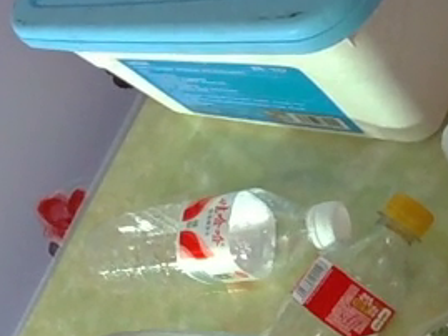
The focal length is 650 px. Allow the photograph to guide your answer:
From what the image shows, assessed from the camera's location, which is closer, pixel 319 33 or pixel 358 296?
pixel 319 33

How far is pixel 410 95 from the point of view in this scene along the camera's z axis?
1.365ft

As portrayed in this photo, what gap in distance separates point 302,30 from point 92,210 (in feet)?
1.265

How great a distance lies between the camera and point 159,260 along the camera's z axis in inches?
19.95

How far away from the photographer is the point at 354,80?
393 millimetres

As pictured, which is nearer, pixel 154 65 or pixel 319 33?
pixel 319 33

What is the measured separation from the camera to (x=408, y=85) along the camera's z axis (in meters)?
0.409

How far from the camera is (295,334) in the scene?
395 millimetres

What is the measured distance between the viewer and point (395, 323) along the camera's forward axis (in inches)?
15.68

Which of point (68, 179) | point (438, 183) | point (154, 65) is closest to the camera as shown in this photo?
point (438, 183)

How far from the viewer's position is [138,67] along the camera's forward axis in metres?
0.529

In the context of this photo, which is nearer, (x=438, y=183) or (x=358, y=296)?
(x=358, y=296)

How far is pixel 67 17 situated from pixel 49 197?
299 millimetres

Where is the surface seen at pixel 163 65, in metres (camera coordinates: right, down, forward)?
(-0.046, -0.077, 0.500)

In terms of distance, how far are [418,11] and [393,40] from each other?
0.103 ft

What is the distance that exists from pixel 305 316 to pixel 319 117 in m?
0.159

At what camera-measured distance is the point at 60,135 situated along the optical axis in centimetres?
71.3

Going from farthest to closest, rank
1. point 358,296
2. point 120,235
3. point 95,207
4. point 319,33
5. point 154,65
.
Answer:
point 95,207 > point 120,235 > point 154,65 > point 358,296 > point 319,33

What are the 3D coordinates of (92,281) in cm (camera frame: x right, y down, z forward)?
(-12.6, 10.9, 61.1)

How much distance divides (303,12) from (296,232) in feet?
0.573

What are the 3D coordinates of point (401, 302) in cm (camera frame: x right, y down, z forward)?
(11.1, 8.4, 40.1)

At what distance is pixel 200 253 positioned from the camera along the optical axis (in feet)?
1.538

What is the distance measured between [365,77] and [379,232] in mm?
101
